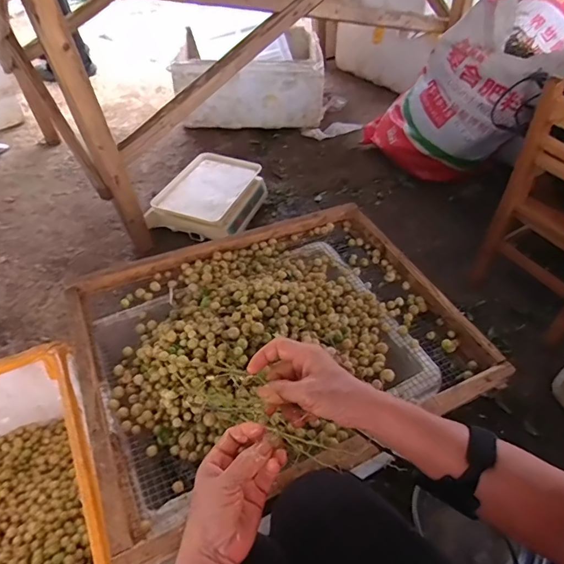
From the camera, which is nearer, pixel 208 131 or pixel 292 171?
pixel 292 171

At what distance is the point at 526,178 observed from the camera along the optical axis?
95.8 cm

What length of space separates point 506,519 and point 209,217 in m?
1.06

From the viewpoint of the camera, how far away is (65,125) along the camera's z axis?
109.9cm

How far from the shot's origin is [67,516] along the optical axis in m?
0.65

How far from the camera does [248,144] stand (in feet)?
5.72

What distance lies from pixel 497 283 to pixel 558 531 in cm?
90.6

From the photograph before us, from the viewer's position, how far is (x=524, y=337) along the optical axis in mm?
1063

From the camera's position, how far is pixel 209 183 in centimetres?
135.7

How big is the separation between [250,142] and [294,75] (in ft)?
0.98

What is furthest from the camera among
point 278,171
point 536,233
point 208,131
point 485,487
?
point 208,131

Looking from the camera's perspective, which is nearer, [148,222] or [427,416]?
[427,416]

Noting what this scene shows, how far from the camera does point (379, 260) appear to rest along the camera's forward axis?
832 mm

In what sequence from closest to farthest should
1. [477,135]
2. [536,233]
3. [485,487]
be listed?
1. [485,487]
2. [536,233]
3. [477,135]

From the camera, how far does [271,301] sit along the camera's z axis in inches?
26.77

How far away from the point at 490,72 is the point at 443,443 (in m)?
1.22

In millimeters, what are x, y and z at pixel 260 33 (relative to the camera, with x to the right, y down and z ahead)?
(-54, -634, 1111)

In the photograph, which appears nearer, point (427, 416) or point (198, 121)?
point (427, 416)

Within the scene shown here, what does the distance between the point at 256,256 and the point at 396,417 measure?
48.9 centimetres

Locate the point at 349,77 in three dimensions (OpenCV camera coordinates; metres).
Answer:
(0.324, -0.983, 2.067)

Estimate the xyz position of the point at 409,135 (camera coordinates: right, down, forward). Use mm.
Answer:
(423, -485, 1418)

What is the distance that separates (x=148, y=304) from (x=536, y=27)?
4.642 ft

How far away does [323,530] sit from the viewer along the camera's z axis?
0.44 m
